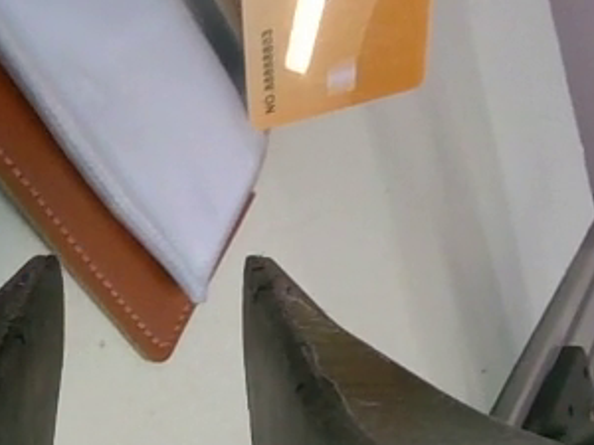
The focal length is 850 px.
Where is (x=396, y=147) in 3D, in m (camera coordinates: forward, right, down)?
(0.339, 0.037, -0.030)

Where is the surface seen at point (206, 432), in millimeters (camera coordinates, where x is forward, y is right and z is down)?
(218, -24, 53)

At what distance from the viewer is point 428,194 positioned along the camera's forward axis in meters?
0.36

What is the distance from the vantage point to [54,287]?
128 mm

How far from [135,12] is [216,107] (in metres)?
0.04

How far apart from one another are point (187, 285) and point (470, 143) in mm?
245

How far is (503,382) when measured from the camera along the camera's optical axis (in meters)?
0.41

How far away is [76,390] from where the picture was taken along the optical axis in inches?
7.08

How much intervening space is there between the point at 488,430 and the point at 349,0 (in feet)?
0.53

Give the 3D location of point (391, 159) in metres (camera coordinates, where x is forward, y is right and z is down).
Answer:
(0.333, 0.034, -0.025)

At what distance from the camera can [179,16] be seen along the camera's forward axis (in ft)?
0.67

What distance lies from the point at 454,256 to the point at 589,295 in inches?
8.37

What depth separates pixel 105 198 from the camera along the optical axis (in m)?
0.18

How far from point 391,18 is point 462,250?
175 mm

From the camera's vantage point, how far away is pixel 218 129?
0.706 ft

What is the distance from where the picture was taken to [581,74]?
654mm

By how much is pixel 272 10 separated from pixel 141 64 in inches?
1.59

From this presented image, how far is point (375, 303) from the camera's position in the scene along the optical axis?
30.8 cm
